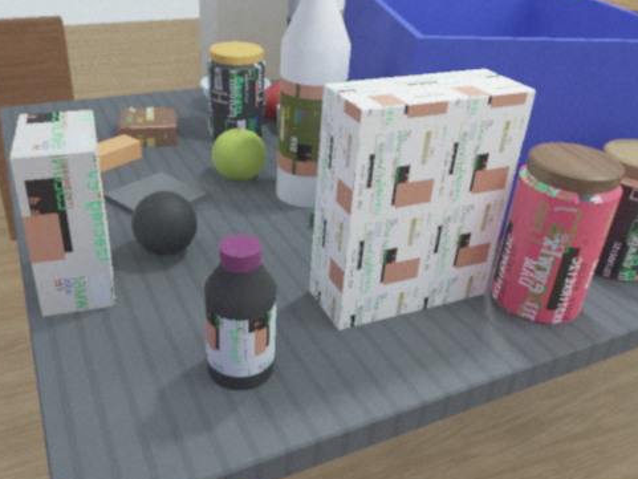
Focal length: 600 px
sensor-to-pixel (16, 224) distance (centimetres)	64.9
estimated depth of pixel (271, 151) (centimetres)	86.2
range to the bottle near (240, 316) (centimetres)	42.8
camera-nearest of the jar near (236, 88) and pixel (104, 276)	pixel (104, 276)
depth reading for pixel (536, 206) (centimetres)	51.4
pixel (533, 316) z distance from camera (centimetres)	55.7
